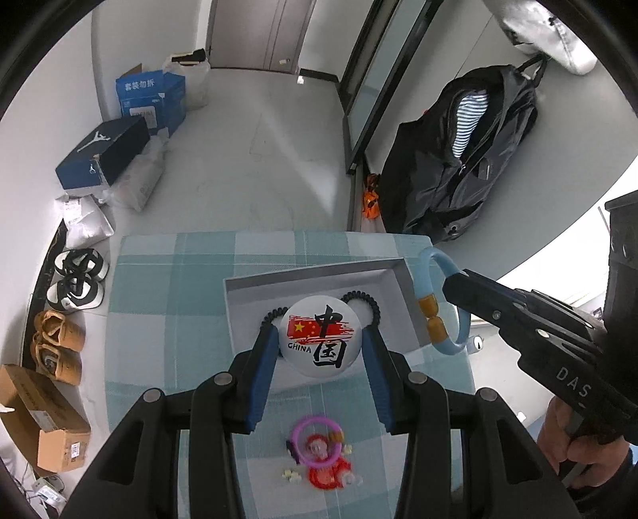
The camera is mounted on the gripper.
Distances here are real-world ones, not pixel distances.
From point <140, 337> to point <266, 237> it is 186 millimetres.
Point <407, 95> appears at a camera distance of 661 millimetres.
Looking through the camera, point <160, 434> is about 49 millimetres away.
The depth of point <266, 237> is 290 millimetres.
The distance between the lens and point <140, 337> is 198 millimetres.
Measured from the camera, point <307, 328> is 119 millimetres away.
The distance between the lens and point <277, 221> is 852 millimetres.
